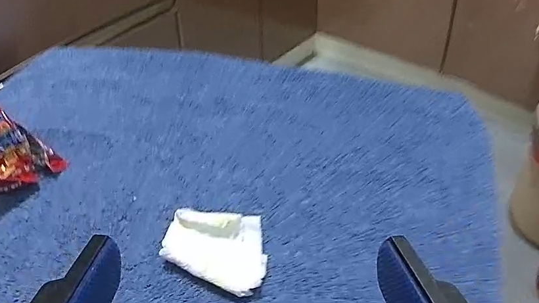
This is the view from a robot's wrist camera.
<question>The small red foil wrapper stays put; if you carried the white tissue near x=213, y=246 there, would you move it right or left across the image?</question>
<answer>left</answer>
<question>If the robot picked up the small red foil wrapper and carried it over to the white tissue, would it move up or down in the image?</question>
<answer>down</answer>
